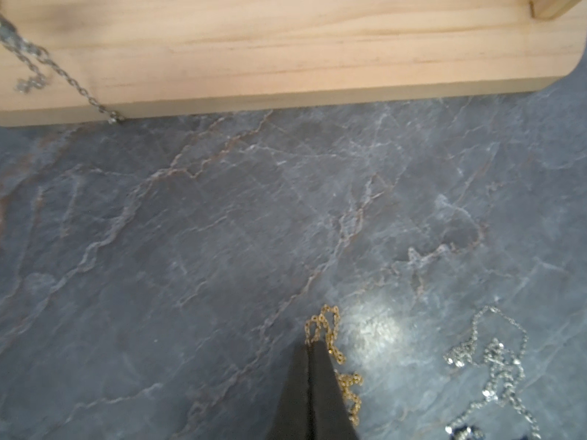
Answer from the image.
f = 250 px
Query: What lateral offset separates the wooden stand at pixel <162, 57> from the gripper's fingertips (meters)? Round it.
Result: 0.05 m to the left.
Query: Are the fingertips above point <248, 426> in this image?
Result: Yes.
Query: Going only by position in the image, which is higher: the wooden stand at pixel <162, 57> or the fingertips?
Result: The wooden stand at pixel <162, 57>.
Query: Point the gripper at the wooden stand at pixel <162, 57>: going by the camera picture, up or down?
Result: Up.
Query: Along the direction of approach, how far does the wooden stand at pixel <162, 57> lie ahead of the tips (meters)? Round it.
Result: 0.04 m.
